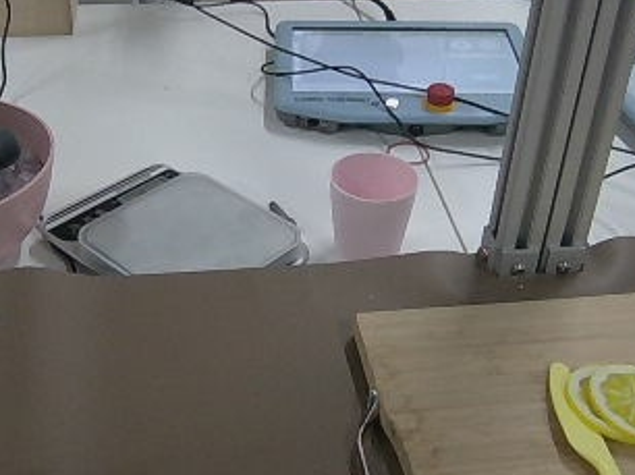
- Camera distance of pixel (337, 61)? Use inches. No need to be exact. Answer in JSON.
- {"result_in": 43}
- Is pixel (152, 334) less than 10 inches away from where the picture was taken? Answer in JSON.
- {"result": false}
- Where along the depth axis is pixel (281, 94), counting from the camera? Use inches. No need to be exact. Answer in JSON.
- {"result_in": 40}
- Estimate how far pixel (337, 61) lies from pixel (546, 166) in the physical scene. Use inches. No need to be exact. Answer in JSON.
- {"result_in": 20}
